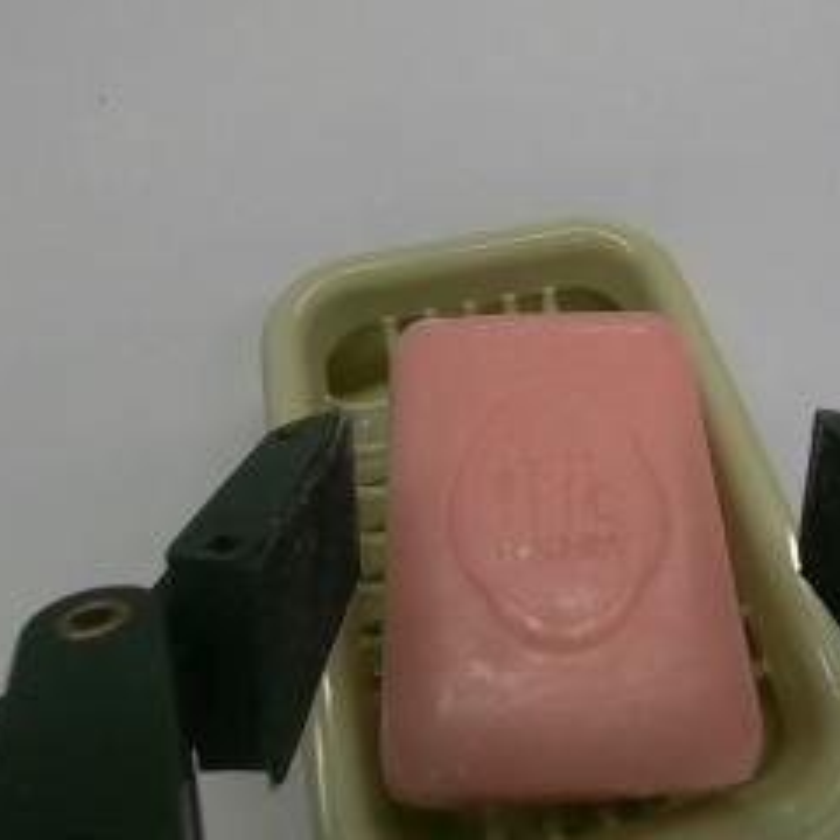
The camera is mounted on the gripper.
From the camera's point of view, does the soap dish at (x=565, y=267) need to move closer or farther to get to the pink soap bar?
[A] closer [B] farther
[A]
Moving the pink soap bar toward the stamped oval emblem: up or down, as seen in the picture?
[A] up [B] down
[A]
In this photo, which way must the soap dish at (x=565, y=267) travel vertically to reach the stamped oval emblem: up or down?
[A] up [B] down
[B]
